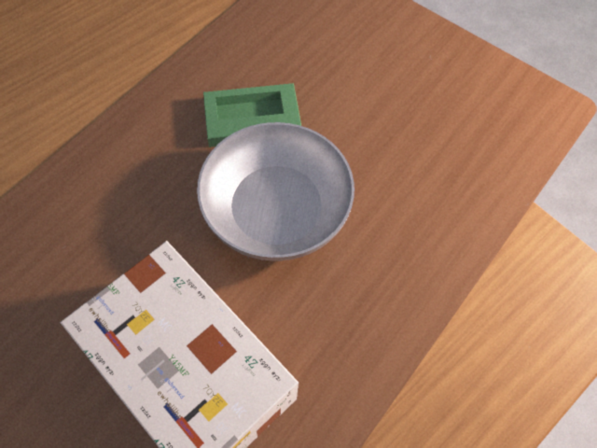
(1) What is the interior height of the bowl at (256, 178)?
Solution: 28 mm
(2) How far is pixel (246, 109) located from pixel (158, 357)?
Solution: 239 mm
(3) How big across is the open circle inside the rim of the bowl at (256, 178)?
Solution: 113 mm
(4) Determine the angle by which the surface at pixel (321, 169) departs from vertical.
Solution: 51 deg
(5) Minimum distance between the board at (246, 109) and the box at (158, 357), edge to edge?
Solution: 113 mm
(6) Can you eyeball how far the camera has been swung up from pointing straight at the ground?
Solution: 27 deg
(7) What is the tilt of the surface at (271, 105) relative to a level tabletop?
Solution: 0 deg
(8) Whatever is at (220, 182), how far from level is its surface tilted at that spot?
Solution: 41 deg
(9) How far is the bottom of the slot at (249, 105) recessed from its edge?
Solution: 11 mm
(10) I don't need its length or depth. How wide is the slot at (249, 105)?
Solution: 24 mm
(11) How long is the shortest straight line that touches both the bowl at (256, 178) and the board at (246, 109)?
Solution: 12 mm
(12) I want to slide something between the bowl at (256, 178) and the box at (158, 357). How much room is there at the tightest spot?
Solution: 32 mm
